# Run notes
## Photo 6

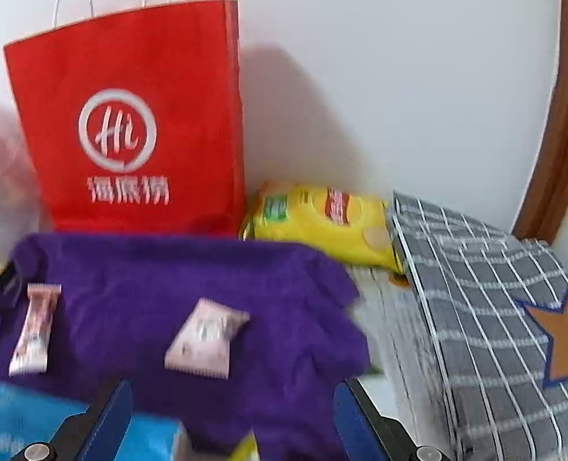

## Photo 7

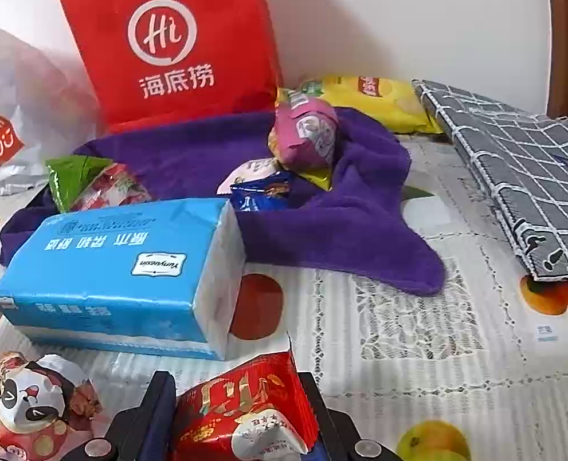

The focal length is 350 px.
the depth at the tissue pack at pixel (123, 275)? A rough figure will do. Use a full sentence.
The estimated depth of the tissue pack at pixel (123, 275) from the camera is 164 millimetres.

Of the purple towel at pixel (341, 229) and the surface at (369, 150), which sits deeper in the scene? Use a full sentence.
Looking at the purple towel at pixel (341, 229) and the surface at (369, 150), the one further back is the surface at (369, 150).

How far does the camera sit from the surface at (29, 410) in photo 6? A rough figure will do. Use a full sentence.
Seen from the camera, the surface at (29, 410) in photo 6 lies at a depth of 157 millimetres.

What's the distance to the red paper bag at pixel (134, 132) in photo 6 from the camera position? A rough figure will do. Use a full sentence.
The depth at the red paper bag at pixel (134, 132) in photo 6 is 300 millimetres.

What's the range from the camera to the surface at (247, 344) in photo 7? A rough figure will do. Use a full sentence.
The distance between the lens and the surface at (247, 344) in photo 7 is 193 millimetres.

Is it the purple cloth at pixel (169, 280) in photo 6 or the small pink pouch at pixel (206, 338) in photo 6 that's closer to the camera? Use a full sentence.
Measured from the camera, the closer of the purple cloth at pixel (169, 280) in photo 6 and the small pink pouch at pixel (206, 338) in photo 6 is the small pink pouch.

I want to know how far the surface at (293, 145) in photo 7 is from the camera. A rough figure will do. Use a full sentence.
The surface at (293, 145) in photo 7 has a depth from the camera of 252 millimetres.

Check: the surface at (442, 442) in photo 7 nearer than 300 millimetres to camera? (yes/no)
yes

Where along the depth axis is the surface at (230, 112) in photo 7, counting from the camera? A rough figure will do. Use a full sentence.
Measured from the camera, the surface at (230, 112) in photo 7 is 395 millimetres away.

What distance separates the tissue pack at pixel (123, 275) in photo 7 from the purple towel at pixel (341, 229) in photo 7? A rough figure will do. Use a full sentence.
The 3D distance between the tissue pack at pixel (123, 275) in photo 7 and the purple towel at pixel (341, 229) in photo 7 comes to 130 millimetres.

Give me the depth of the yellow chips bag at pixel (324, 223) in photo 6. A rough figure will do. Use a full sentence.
The range from the camera to the yellow chips bag at pixel (324, 223) in photo 6 is 391 millimetres.

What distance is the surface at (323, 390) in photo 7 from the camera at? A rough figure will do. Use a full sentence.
The distance from the camera to the surface at (323, 390) in photo 7 comes out to 166 millimetres.

